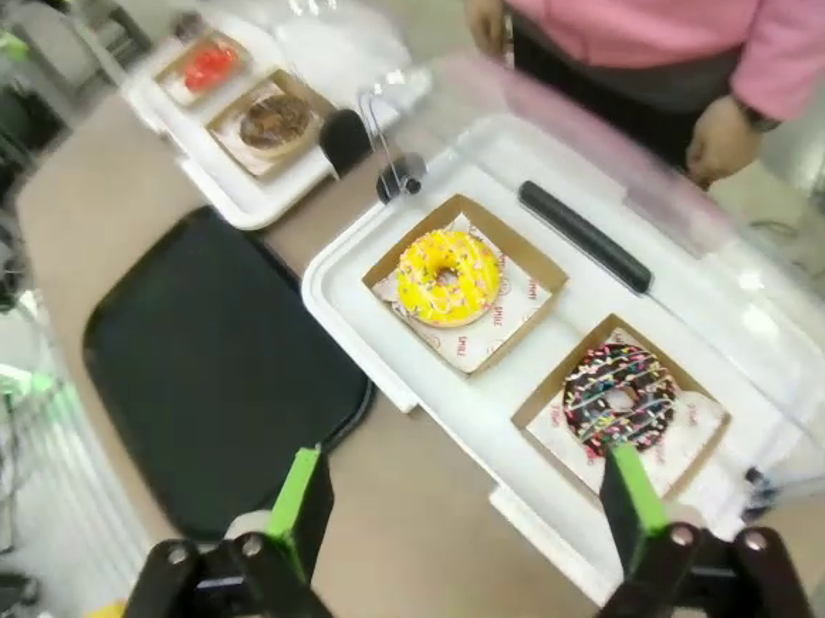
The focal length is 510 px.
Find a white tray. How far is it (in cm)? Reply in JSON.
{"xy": [337, 61], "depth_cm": 41.5}
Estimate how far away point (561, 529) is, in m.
0.380
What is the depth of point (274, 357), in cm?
48.4
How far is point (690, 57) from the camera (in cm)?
47.6
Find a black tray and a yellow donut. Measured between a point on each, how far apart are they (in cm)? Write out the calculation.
Black tray: at (216, 374), depth ~ 48.6 cm
Yellow donut: at (447, 273), depth ~ 47.4 cm
Offset in the image plane ~ 25.8 cm
Depth offset = 48.6 - 47.4 = 1.2 cm
Total distance = sqrt(offset in the image plane**2 + depth offset**2) = sqrt(25.8**2 + 1.2**2) = 25.8 cm
